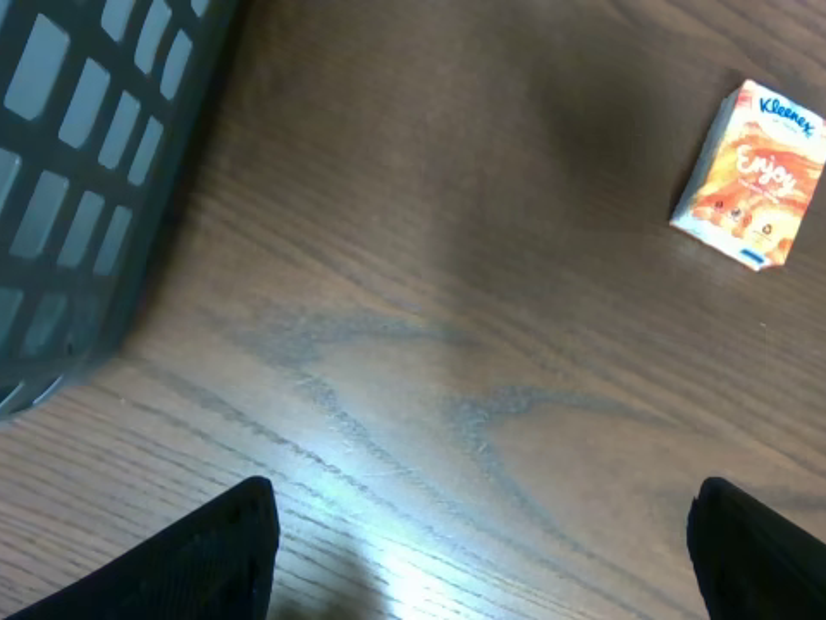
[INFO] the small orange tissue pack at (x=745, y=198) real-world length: 3 in
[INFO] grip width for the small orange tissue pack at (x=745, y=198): 2 in
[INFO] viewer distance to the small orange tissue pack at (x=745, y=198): 10 in
